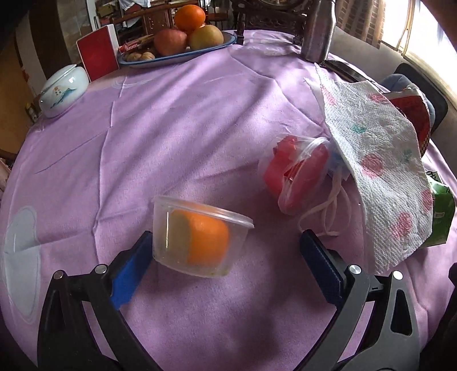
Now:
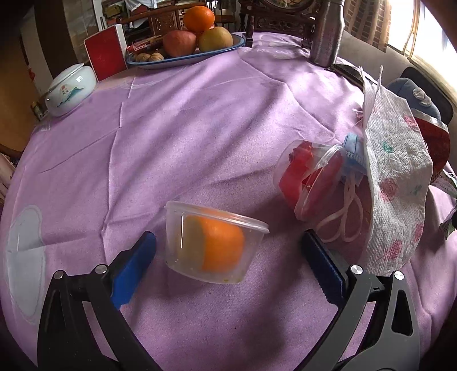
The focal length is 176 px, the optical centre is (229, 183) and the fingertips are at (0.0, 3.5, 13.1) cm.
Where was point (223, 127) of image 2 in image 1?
[210, 123]
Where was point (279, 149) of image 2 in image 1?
[265, 144]
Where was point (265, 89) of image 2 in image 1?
[254, 85]
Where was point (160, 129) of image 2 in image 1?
[149, 127]
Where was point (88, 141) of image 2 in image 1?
[81, 140]
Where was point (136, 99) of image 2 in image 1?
[127, 98]
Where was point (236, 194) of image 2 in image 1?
[222, 189]
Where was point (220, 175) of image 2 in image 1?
[205, 170]
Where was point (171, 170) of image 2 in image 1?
[159, 167]
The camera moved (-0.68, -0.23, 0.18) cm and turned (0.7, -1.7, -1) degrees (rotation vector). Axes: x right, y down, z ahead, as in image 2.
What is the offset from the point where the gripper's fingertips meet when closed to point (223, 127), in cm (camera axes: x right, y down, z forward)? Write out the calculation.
Same point in image 1: (210, 123)
Lens distortion: small
Without the rotation = (210, 123) rotated by (-0.7, 1.7, 1) degrees = (216, 125)
Shift in x = 216 - 223 = -7 px, too small to triangulate
Depth: about 17.0 cm
Right of the camera: about -0.6 cm
Down from the camera: about -5.6 cm
Offset = (right, down, depth) - fingertips = (-0.6, -5.6, 17.0) - (0.0, 3.5, 13.1) = (-0.6, -9.1, 3.9) cm
If I closed now, would that point be between the fingertips? no
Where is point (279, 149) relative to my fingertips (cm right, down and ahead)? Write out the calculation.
Same point in image 1: (265, 144)
Lens distortion: small
Without the rotation = (265, 144) rotated by (-0.7, 1.7, 1) degrees = (271, 147)
Shift in x = 271 - 279 = -8 px, too small to triangulate
Depth: about 15.4 cm
Right of the camera: about 4.6 cm
Down from the camera: about -3.1 cm
Offset = (right, down, depth) - fingertips = (4.6, -3.1, 15.4) - (0.0, 3.5, 13.1) = (4.6, -6.6, 2.3) cm
If I closed now, would that point be between the fingertips? no
